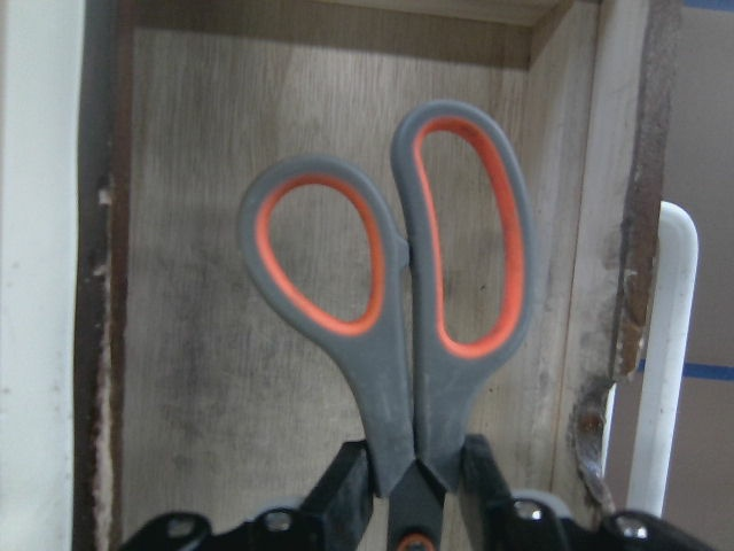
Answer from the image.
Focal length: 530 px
Q1. the handles at (390, 346) or the surface at (621, 20) nearer to camera
Options: the handles at (390, 346) | the surface at (621, 20)
A1. the handles at (390, 346)

Q2. So how far away from us is the surface at (397, 456) in this picture?
Options: 3.4 inches | 5.4 inches | 2.1 inches | 8.7 inches
A2. 5.4 inches

Q3. Tell me the distance between the surface at (621, 20) and the surface at (13, 72).
Options: 10.9 inches | 6.8 inches
A3. 6.8 inches

